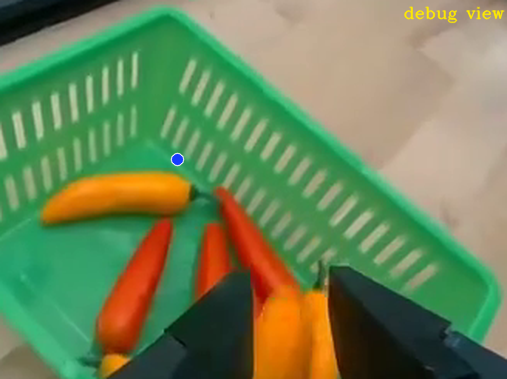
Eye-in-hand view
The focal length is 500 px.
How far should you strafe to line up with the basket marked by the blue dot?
Left: 38 mm
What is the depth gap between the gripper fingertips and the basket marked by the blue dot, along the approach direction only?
About 106 mm
